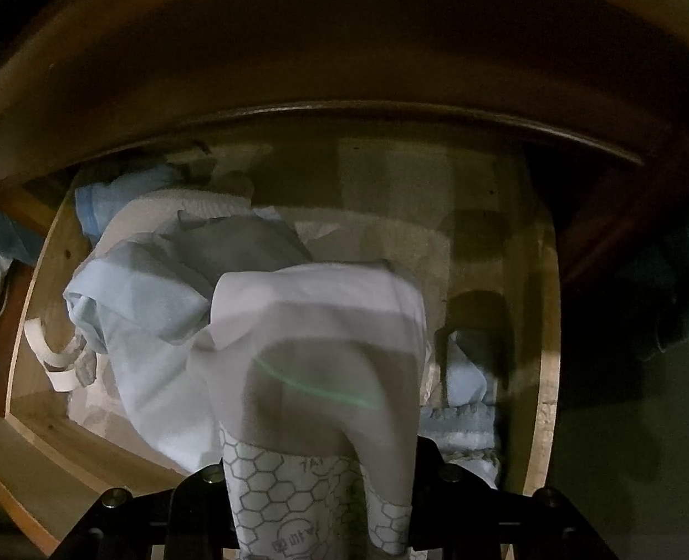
further back: pixel column 158, row 287 or pixel column 475, row 200:
pixel column 475, row 200
the open wooden drawer at column 50, row 255 range from camera:
20.3 centimetres
larger camera distance pixel column 301, row 535 or pixel column 134, row 141:
pixel column 134, row 141
pixel column 229, row 108 camera distance:
9.9 centimetres
camera range to pixel column 345, row 278:
8.0 centimetres
depth at pixel column 410, row 405:
7.2 centimetres
